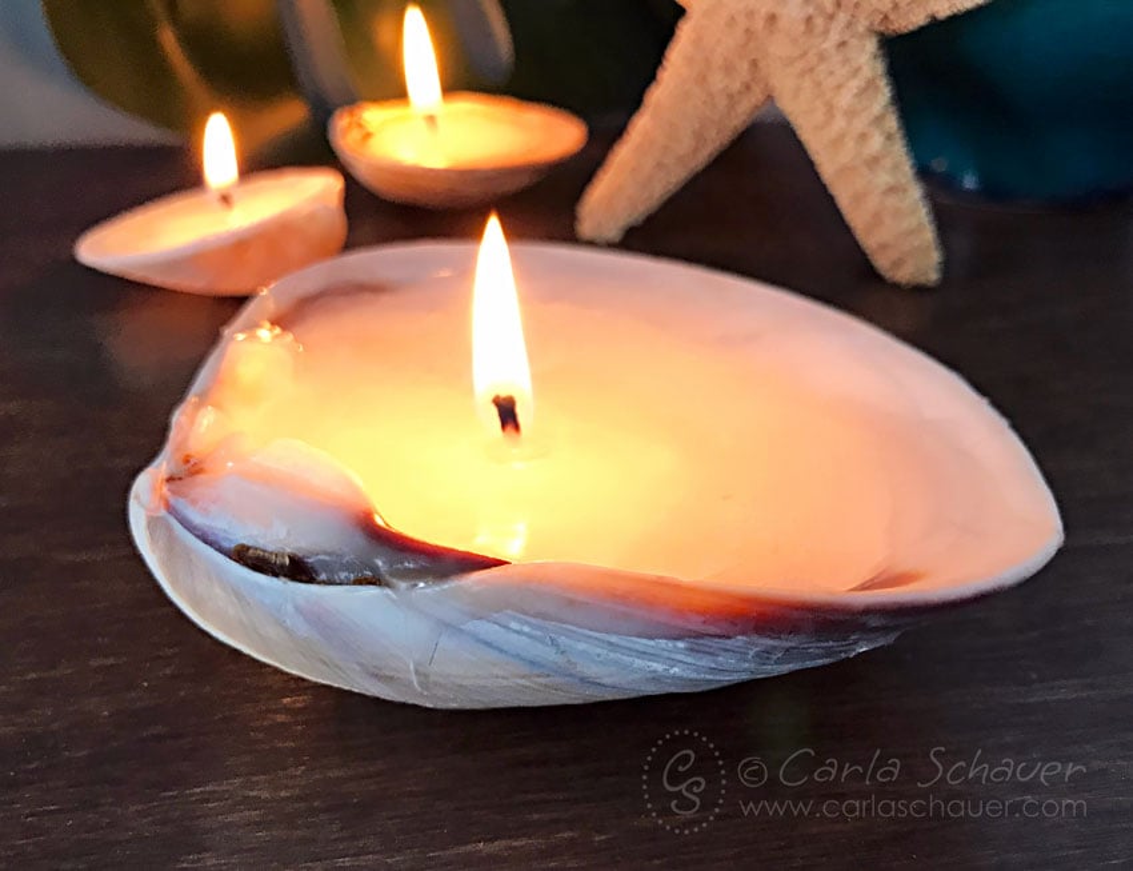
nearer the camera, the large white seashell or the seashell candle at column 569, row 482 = the large white seashell
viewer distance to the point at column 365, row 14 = 31.1 centimeters
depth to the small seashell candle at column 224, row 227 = 26.5 centimeters
